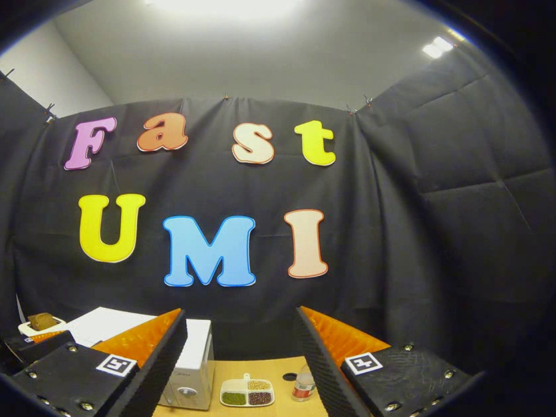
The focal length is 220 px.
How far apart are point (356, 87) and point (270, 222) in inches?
93.40

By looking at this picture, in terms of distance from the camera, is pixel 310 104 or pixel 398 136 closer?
pixel 398 136

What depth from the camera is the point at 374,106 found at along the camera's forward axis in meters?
0.880

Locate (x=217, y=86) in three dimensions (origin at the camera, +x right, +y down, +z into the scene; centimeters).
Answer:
(-60.1, -159.6, 198.6)

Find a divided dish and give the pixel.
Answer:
(247,392)

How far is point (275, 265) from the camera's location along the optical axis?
773 mm

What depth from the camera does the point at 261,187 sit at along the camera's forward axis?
2.754 ft

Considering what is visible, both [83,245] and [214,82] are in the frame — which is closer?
[83,245]

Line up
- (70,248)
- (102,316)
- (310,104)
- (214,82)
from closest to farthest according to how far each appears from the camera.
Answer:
(102,316) < (70,248) < (310,104) < (214,82)

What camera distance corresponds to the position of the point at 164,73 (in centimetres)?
158.9

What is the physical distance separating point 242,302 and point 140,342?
2.322 ft

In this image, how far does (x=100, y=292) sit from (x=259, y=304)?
2.088 ft

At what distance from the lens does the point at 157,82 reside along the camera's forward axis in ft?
5.538

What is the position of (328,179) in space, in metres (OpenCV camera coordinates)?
(0.225, -0.147, 0.918)

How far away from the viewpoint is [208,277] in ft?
2.289

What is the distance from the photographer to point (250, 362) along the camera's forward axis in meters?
0.584

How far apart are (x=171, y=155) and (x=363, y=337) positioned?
2.926ft

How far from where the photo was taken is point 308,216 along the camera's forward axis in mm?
851
